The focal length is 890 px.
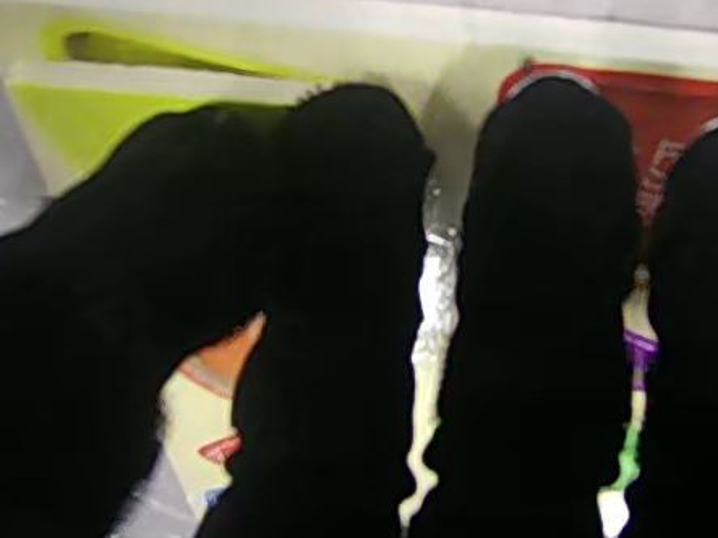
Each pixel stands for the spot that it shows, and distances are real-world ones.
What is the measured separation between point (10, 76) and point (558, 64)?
7.1 centimetres

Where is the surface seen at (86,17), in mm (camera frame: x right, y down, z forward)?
(-33, -31, 107)

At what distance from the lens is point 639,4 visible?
0.101 m

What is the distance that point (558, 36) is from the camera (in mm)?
104

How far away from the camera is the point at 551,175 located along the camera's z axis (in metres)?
0.093

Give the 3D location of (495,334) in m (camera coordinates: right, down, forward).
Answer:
(0.015, 0.007, 0.098)

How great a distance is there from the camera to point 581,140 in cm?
9.3

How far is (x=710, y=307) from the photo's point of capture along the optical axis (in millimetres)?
95

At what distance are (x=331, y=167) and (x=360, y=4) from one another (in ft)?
0.071

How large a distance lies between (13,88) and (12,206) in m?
0.036

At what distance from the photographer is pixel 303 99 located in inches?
4.29

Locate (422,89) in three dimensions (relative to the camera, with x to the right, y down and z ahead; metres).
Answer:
(0.008, -0.023, 0.110)

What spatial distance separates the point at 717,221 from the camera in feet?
0.311

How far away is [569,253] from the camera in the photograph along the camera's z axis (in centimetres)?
9.4

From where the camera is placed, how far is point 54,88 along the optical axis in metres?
0.117
